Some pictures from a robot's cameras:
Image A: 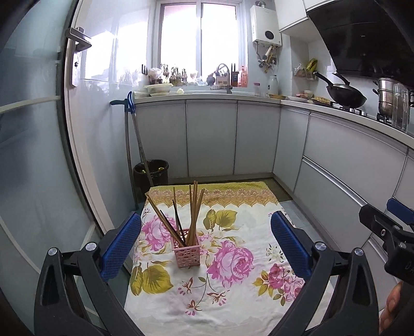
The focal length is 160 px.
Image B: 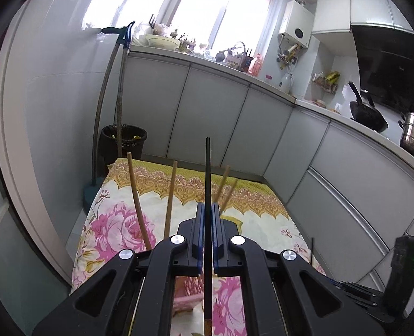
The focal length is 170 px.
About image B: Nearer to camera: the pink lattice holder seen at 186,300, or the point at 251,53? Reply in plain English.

The pink lattice holder seen at 186,300 sits closer.

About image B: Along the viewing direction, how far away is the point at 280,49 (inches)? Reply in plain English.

The camera is 50.2 inches from the point at 280,49.

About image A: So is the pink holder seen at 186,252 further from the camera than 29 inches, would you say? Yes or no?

No

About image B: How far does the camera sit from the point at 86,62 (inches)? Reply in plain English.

It's 14.8 inches away.

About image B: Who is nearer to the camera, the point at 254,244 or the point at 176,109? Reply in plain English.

The nearer one is the point at 254,244.

